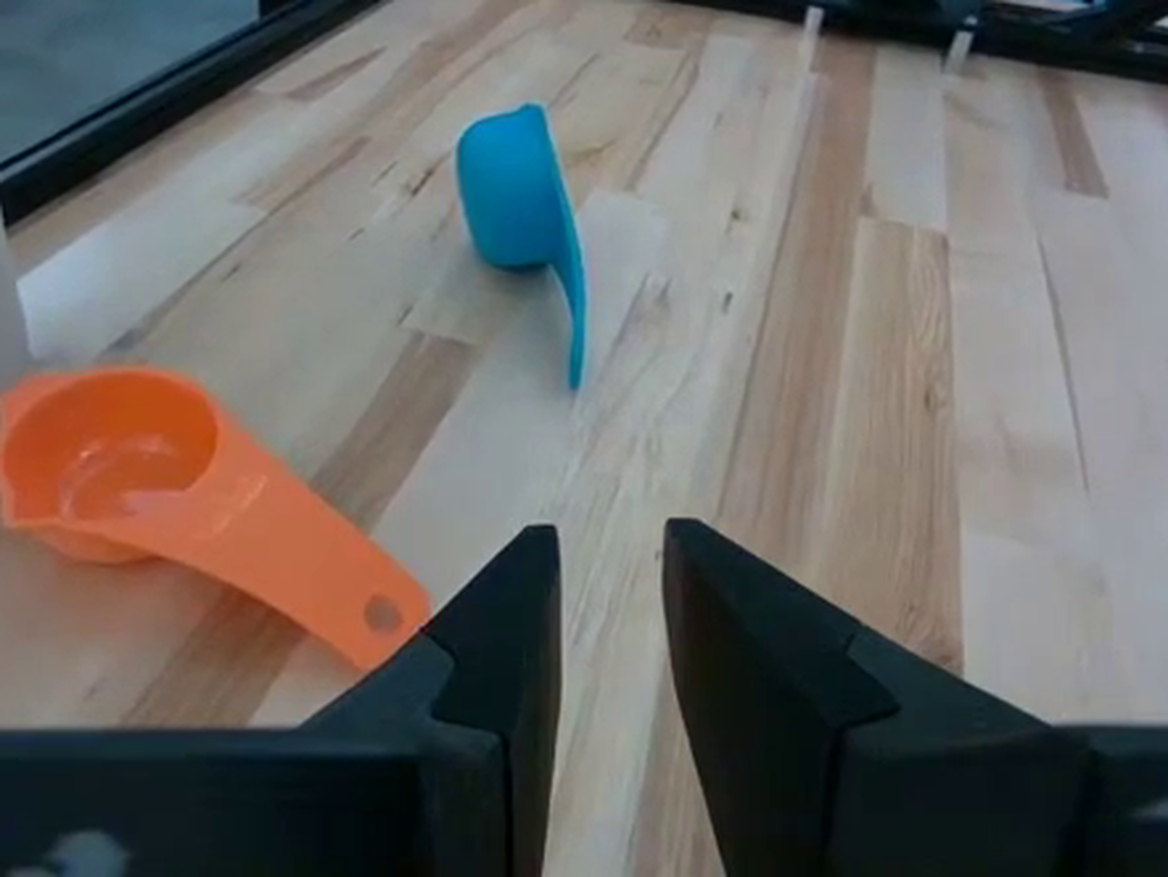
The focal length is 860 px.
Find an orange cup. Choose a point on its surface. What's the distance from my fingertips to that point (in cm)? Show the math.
Where the fingertips would meet: at (610, 560), depth ≈ 11.0 cm
Orange cup: at (138, 479), depth ≈ 26.2 cm
Forward = object depth − fingertip depth = 26.2 − 11.0 = 15.2 cm
Right of the fingertips ≈ -13.1 cm
Down from the fingertips ≈ 0.2 cm
Distance = √(forward² + right² + down²) = √(15.2² + (-13.1)² + 0.2²) = 20.1 cm
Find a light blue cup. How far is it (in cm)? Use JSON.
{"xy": [519, 217], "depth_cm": 34.4}
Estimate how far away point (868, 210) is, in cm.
43.9
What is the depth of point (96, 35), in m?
2.73
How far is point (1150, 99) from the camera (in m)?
0.59
